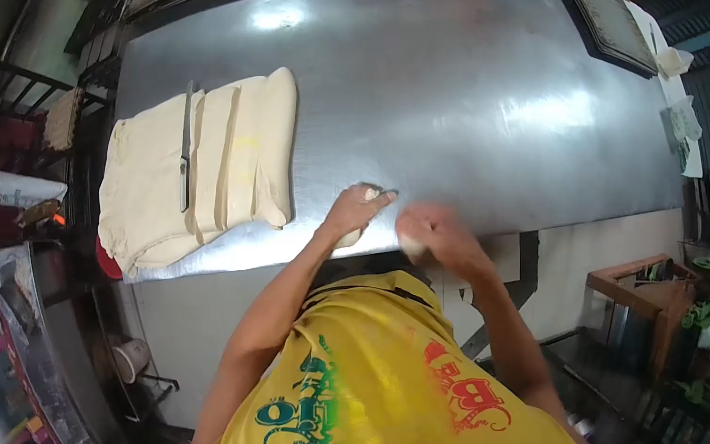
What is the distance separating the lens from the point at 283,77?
1.780 ft

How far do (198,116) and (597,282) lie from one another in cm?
205.2

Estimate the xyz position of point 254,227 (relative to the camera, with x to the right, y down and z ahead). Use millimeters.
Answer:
(-208, 10, 576)

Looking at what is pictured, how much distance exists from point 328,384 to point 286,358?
87mm

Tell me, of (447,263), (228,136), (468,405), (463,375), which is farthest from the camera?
(228,136)

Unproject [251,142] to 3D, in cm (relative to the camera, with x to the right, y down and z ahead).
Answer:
(-20.9, -16.4, 54.6)

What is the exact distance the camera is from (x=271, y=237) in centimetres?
57.8

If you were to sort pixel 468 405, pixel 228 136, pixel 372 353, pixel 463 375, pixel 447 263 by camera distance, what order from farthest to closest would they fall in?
pixel 228 136 → pixel 447 263 → pixel 372 353 → pixel 463 375 → pixel 468 405

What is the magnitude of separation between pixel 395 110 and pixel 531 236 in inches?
51.62

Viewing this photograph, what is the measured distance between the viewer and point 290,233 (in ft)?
1.91

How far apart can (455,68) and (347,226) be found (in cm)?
47.4

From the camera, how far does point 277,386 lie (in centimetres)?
22.9

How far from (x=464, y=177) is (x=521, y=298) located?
1.25 m

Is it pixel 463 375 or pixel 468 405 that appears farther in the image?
pixel 463 375

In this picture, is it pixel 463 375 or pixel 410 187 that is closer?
pixel 463 375

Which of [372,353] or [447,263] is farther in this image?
[447,263]

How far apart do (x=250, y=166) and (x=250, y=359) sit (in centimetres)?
37.7

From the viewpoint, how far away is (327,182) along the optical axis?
58.4 centimetres

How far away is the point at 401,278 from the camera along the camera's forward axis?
1.798 ft

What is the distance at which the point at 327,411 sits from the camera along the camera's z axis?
0.633 feet

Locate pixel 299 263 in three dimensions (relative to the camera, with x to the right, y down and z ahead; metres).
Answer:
(-0.083, 0.062, 0.427)

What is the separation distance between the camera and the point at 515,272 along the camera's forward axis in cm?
145.8

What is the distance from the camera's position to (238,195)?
1.789ft
